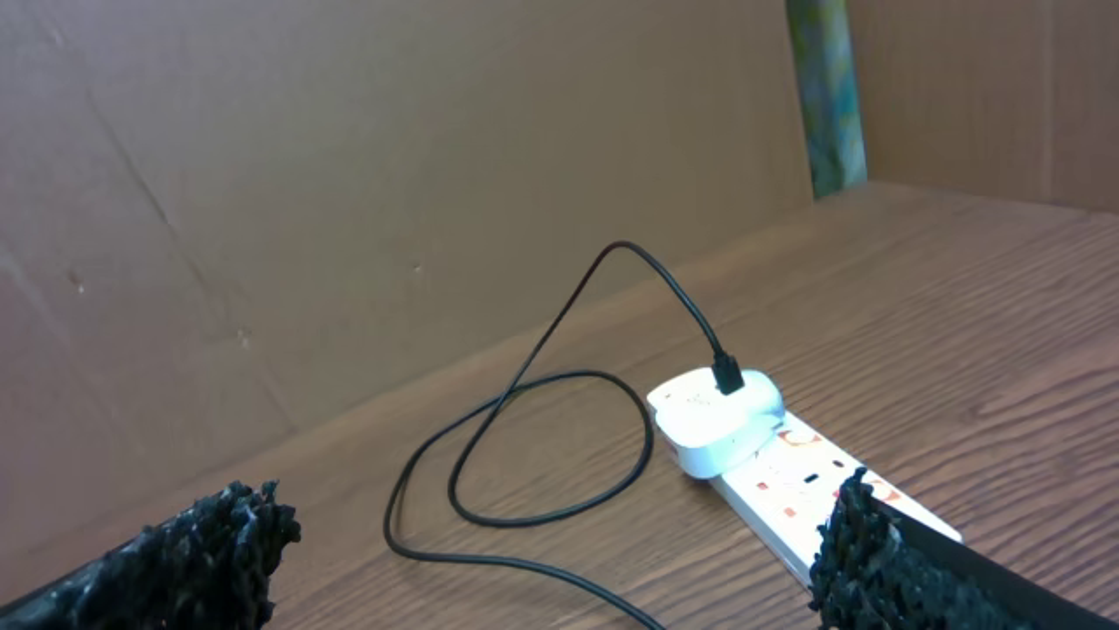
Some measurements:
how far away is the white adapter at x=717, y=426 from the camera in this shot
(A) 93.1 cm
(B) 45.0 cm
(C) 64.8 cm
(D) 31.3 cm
D
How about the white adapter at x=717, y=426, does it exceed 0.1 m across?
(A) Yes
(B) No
B
